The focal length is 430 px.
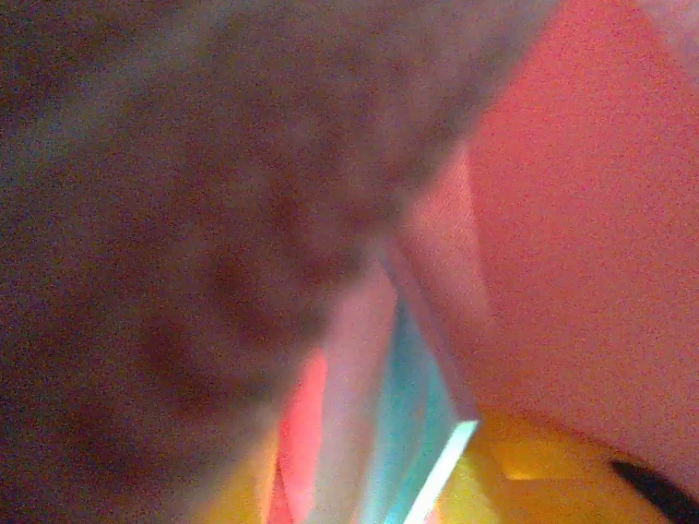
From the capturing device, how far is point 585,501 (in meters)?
0.059

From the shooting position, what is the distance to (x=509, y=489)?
2.38 inches
